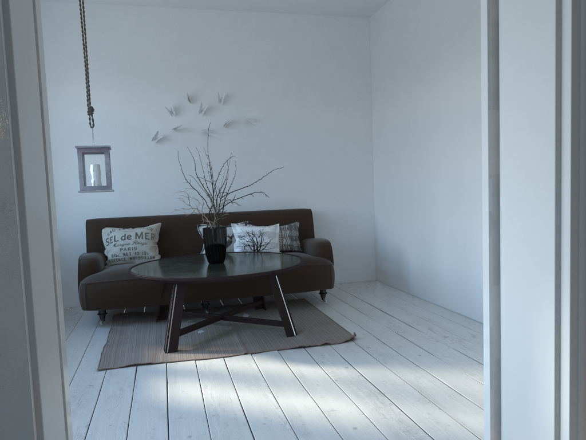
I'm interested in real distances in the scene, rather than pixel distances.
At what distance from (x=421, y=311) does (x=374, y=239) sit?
59.8 inches

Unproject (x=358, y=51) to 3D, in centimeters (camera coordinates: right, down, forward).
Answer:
(69, -187, 536)

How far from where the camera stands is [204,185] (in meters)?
5.05

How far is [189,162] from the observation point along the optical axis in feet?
16.4

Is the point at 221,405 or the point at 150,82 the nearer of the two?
the point at 221,405

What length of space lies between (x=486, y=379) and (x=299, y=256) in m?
2.41

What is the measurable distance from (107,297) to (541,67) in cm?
347

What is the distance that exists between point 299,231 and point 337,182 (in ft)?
2.49

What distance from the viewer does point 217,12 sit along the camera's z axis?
4.97 meters

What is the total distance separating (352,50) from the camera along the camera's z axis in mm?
5342

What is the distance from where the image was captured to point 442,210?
4.19 metres

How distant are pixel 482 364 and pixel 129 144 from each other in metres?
3.64

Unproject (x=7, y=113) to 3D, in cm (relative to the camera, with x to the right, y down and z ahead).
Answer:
(-53, -21, 94)

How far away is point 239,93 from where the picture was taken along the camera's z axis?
16.7 feet

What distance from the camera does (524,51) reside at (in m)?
1.43

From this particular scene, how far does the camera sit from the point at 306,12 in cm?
516

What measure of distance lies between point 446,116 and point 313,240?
1600 mm

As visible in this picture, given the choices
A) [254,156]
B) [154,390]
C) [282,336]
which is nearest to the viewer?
[154,390]

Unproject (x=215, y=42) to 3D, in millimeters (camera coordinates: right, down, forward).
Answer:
(-761, -1831, 4983)

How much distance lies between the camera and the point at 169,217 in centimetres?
477

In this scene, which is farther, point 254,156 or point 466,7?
point 254,156

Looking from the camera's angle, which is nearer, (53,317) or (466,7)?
(53,317)

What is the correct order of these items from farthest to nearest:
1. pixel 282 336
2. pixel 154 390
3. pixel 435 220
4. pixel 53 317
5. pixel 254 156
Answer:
pixel 254 156, pixel 435 220, pixel 282 336, pixel 154 390, pixel 53 317
